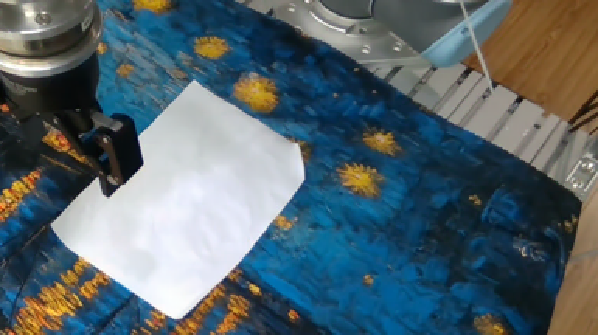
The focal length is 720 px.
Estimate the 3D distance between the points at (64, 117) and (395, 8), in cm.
51.9
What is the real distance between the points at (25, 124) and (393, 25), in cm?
51.8
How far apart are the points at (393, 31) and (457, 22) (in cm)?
9.6
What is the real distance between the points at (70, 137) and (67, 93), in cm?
5.4
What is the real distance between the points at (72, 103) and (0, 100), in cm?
11.9
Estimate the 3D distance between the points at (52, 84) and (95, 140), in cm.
8.2
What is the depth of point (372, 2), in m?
0.925
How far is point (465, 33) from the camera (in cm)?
85.2
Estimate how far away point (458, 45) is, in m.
0.864
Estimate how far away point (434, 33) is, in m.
0.874
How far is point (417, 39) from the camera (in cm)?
89.9
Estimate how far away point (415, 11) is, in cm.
86.9
